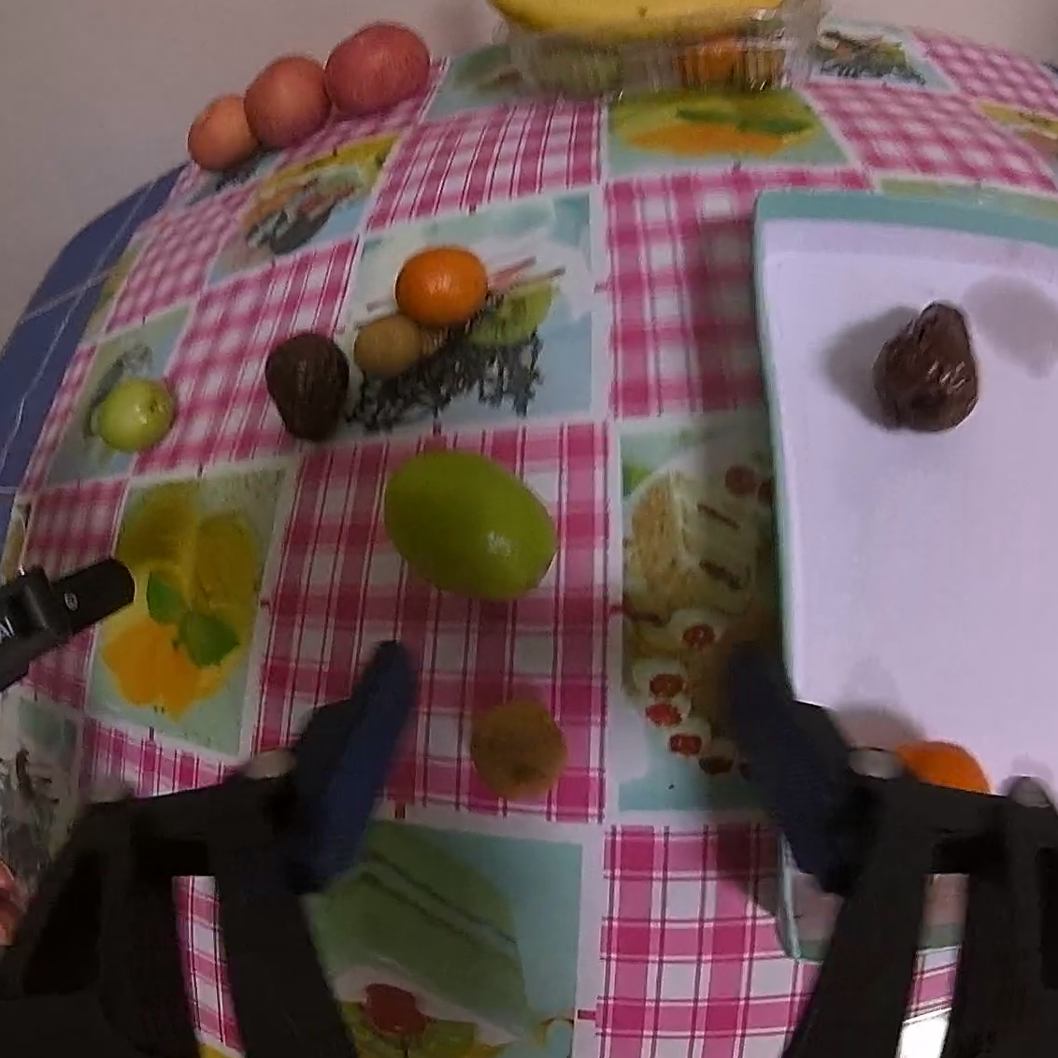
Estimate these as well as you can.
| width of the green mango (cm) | 5 |
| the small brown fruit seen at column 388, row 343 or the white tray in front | white tray |
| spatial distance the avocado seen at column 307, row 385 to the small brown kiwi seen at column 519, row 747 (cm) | 14 |
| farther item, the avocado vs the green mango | avocado |
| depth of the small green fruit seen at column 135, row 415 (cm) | 21 |
